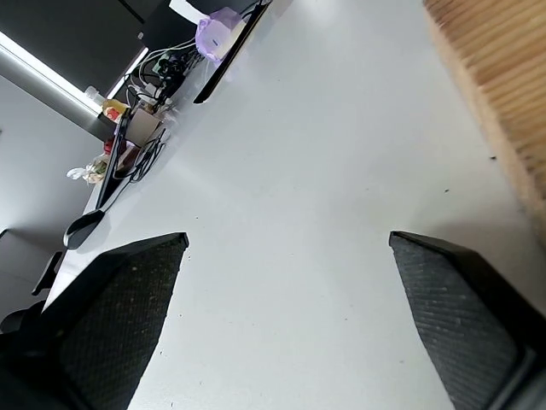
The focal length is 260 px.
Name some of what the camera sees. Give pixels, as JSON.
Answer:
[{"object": "seat board", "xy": [502, 110]}]

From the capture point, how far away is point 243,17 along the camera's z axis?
543mm

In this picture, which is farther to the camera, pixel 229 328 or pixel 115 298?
pixel 229 328

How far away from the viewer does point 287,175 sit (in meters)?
0.18

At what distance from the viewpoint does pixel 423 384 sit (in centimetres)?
8.0

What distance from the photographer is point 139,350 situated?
2.75 inches

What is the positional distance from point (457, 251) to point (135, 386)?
0.09 metres

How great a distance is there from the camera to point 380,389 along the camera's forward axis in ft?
0.28

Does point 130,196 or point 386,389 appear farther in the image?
point 130,196

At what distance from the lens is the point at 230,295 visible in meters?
0.16

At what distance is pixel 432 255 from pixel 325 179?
0.09 m

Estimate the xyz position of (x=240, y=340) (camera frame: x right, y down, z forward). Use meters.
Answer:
(-0.022, 0.063, 0.138)

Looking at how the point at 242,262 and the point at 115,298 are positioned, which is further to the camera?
the point at 242,262

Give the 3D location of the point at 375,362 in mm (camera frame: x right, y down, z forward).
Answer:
(33, 50, 92)

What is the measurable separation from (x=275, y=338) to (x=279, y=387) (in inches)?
0.79

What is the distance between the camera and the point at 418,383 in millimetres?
81

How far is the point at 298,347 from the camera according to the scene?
0.11m
